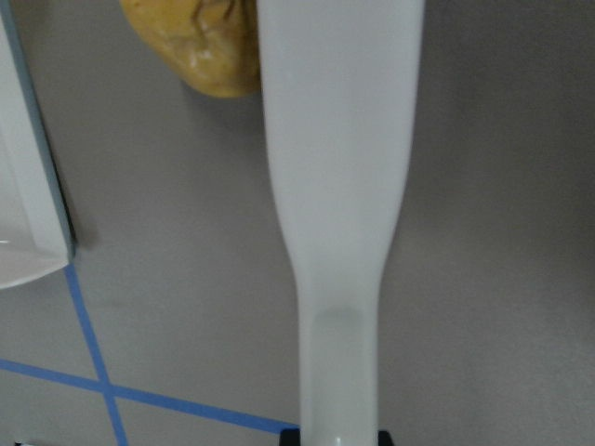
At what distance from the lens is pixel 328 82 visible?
11.1 cm

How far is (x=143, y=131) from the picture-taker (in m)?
0.209

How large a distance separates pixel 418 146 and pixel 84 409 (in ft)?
0.992

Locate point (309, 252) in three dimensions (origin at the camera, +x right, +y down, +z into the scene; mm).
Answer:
(3, 9, 125)

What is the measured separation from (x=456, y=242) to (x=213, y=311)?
0.132 m

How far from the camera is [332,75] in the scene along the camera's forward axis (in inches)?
4.35

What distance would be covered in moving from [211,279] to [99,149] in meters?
0.090

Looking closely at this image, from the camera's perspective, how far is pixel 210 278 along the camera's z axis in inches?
8.92

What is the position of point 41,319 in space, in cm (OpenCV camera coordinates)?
(-17.7, 6.7, 29.6)

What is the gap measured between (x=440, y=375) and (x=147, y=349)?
17.3 centimetres

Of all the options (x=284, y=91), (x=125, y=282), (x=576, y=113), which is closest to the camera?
(x=284, y=91)

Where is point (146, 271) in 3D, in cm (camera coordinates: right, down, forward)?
(-8.6, 2.8, 24.2)

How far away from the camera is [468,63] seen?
5.87 inches

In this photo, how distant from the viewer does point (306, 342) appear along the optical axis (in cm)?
13.1

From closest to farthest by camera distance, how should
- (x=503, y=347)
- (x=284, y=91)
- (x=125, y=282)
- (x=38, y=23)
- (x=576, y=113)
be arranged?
(x=284, y=91) < (x=576, y=113) < (x=503, y=347) < (x=38, y=23) < (x=125, y=282)

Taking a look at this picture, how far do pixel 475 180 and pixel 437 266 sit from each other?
0.128 ft

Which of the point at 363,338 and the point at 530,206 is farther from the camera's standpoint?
the point at 530,206

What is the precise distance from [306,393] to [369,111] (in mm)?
85

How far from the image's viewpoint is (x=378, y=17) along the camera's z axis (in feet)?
0.351

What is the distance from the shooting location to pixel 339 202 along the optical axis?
120mm

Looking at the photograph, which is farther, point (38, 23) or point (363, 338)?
point (38, 23)

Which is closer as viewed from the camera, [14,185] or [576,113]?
[576,113]

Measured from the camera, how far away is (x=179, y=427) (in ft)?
0.919
